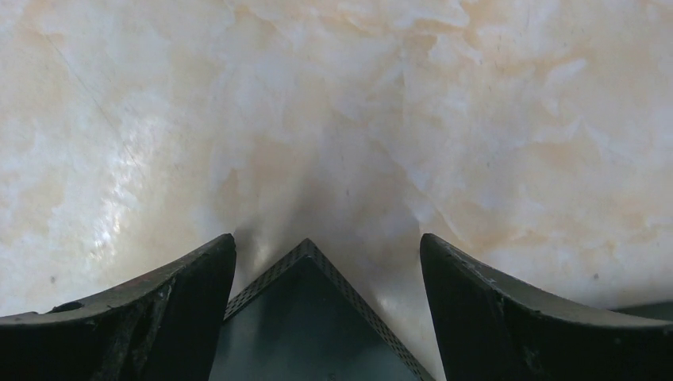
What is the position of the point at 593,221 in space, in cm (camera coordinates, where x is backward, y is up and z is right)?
(-16.1, -1.4, 12.1)

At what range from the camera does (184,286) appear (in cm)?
9.7

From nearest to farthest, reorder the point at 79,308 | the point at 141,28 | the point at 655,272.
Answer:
the point at 79,308
the point at 141,28
the point at 655,272

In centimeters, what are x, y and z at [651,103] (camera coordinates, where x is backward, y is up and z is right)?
(-15.4, 4.1, 14.3)

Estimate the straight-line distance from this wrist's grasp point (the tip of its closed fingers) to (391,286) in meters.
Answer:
0.04

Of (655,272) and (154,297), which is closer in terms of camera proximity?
(154,297)

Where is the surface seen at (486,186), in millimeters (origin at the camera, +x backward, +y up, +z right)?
(-155, 3, 68)

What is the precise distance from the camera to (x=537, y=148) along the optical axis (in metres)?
0.15

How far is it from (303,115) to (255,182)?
0.116ft

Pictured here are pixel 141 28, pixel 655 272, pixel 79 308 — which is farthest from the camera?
pixel 655 272

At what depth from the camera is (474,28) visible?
0.476ft

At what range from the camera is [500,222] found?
0.16 metres

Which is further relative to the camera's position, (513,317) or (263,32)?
(263,32)

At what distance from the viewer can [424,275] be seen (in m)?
0.15

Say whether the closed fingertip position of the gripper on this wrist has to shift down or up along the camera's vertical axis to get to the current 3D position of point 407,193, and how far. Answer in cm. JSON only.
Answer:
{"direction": "up", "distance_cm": 2.0}

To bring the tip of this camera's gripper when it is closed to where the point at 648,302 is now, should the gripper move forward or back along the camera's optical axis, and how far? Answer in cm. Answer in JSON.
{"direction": "forward", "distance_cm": 1.9}

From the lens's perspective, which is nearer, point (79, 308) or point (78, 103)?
point (79, 308)

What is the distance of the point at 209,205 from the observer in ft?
0.49

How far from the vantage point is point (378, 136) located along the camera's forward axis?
0.15m

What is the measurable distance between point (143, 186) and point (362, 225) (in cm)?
9.6

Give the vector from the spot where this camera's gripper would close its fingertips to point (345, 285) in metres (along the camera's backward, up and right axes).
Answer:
(-0.004, -0.021, 0.008)

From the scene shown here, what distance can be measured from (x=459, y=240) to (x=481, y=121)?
55 mm

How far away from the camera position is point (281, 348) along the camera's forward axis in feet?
0.48

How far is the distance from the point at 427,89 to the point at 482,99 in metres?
0.03

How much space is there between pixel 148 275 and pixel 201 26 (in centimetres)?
10.0

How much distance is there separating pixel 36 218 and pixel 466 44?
0.650ft

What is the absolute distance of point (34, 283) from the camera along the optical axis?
0.488ft
